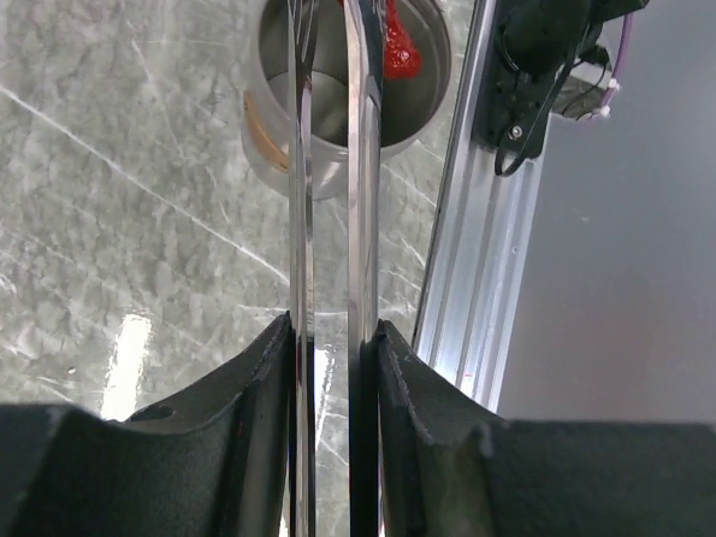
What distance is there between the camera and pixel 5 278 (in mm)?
325

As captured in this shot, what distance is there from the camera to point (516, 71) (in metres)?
0.421

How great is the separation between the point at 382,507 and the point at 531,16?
38.3 cm

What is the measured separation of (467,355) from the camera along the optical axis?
0.422 m

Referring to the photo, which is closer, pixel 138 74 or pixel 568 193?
pixel 138 74

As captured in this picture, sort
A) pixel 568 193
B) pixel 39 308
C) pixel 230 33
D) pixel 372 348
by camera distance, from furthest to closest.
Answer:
1. pixel 568 193
2. pixel 230 33
3. pixel 39 308
4. pixel 372 348

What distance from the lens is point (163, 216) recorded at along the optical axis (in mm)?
354

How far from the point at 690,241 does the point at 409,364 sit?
1.690 feet

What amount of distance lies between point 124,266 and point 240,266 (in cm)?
8.3

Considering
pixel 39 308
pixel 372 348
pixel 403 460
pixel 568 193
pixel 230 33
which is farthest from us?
pixel 568 193

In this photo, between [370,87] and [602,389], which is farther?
[602,389]

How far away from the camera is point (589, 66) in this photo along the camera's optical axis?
1.464 feet

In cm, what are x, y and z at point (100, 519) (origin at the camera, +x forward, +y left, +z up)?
(4.2, 2.3, -2.3)

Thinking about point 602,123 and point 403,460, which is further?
point 602,123

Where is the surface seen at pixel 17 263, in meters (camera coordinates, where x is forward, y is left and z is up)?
(0.327, 0.239, 0.004)

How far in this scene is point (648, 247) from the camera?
0.477 m

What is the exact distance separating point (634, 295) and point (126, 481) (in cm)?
52.3

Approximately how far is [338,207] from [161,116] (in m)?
0.152

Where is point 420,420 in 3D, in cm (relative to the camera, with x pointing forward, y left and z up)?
(7.0, -0.9, -2.3)

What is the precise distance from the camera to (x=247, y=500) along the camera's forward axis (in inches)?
3.19

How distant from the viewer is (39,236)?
13.02 inches

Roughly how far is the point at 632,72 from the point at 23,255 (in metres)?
0.568

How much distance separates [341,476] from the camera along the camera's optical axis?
390 mm
